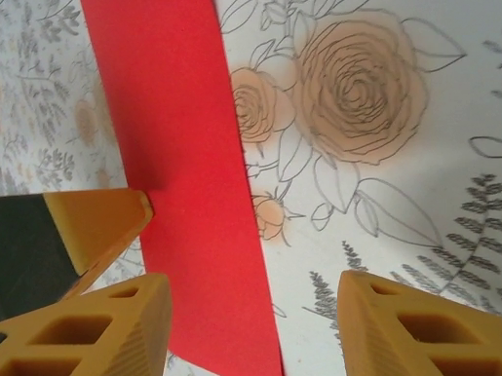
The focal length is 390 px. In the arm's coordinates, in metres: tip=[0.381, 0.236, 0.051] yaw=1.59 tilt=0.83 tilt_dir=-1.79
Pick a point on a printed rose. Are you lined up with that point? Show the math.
Printed rose: pixel (361, 93)
Where the gripper would land if lowered straight down: (339, 240)
Error right in the picture ≈ 0.004 m
Error up in the picture ≈ 0.045 m
Picture right, in the arm's axes = (cos(yaw), sin(yaw)) = (cos(1.59), sin(1.59)) = (-0.019, 1.000)
Picture up, in the arm's axes = (-sin(yaw), cos(yaw)) = (-1.000, -0.019)
Move = error right × picture right + error up × picture up = 0.004 × (-0.019, 1.000) + 0.045 × (-1.000, -0.019) = (-0.045, 0.003) m
Target = tip + move = (0.381, 0.236) + (-0.045, 0.003) = (0.336, 0.239) m
Distance to move = √((-0.045)² + 0.003²) = 0.045 m
Lined up (within 0.02 m)? 0.045 ≥ 0.02, so no
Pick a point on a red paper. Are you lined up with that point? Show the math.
Red paper: pixel (152, 24)
Where the gripper would land if lowered straight down: (339, 240)
Error right in the picture ≈ -0.090 m
Error up in the picture ≈ 0.065 m
Picture right, in the arm's axes = (cos(yaw), sin(yaw)) = (cos(1.59), sin(1.59)) = (-0.019, 1.000)
Picture up, in the arm's axes = (-sin(yaw), cos(yaw)) = (-1.000, -0.019)
Move = error right × picture right + error up × picture up = -0.090 × (-0.019, 1.000) + 0.065 × (-1.000, -0.019) = (-0.063, -0.091) m
Target = tip + move = (0.381, 0.236) + (-0.063, -0.091) = (0.318, 0.145) m
Distance to move = √((-0.063)² + (-0.091)²) = 0.111 m
Lined up (within 0.02 m)? 0.111 ≥ 0.02, so no
